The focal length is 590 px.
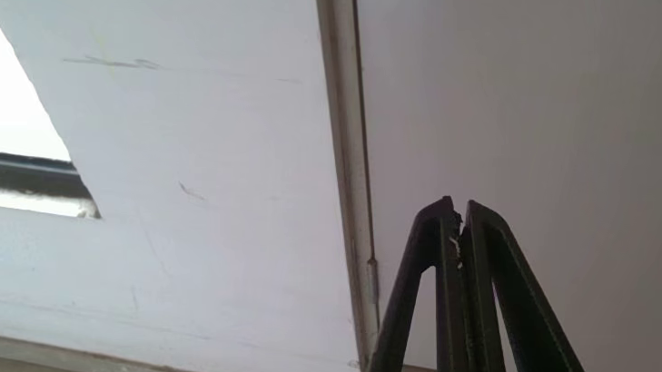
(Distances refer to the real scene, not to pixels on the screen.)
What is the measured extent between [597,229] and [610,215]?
3.0 cm

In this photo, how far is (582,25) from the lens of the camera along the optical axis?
1.899 feet

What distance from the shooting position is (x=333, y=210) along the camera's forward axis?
809 millimetres

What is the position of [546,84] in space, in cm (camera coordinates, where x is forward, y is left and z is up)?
(63.0, -23.5, 11.0)

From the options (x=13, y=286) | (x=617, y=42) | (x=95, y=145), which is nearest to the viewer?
(x=617, y=42)

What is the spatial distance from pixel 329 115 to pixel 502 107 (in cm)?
20.0

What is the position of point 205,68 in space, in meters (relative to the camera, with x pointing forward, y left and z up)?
(0.717, 0.139, 0.132)

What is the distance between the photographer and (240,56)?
0.691 m

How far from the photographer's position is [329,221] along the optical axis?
825mm

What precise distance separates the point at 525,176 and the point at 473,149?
0.075m

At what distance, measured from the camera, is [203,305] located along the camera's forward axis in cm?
105.8

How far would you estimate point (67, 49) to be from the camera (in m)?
0.759

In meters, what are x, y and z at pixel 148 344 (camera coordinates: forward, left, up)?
(1.216, 0.362, -0.321)

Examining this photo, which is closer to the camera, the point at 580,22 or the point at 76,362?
the point at 580,22

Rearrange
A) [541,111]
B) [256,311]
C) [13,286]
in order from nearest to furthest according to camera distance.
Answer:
[541,111]
[256,311]
[13,286]

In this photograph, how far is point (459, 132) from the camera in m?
0.705

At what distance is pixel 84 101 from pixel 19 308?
2.152 ft

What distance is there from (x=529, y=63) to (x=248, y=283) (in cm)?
57.5

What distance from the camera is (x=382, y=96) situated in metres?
0.706

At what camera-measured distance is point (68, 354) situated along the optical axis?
1.332m

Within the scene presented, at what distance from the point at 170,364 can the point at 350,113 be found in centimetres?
78.3

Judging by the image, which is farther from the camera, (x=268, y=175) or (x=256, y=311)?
(x=256, y=311)

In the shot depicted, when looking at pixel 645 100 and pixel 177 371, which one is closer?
pixel 645 100
